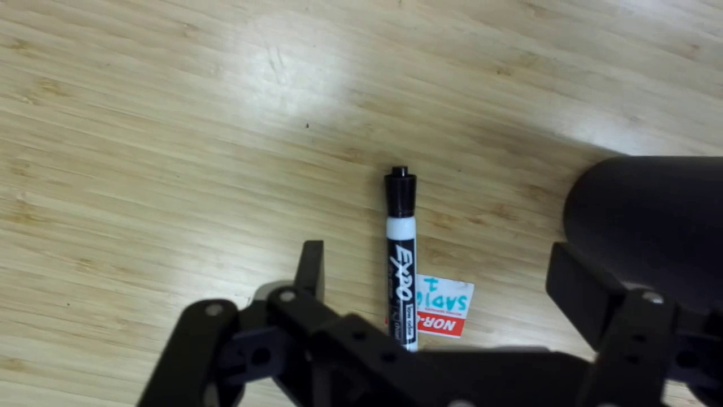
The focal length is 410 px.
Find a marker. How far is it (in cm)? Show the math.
Position in the image: (401, 260)
Endpoints: (387, 258), (415, 258)
Size in the image = 415 - 387 = 28 px
True size: about 1.6 cm
Distance from the camera = focal length * true size / size in the image = 410 * 1.6 / 28 = 23.4 cm
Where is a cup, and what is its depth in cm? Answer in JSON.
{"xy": [649, 221], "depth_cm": 19.3}
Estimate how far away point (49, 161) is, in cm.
23.0
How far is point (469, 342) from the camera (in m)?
0.27
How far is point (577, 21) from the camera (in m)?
0.24
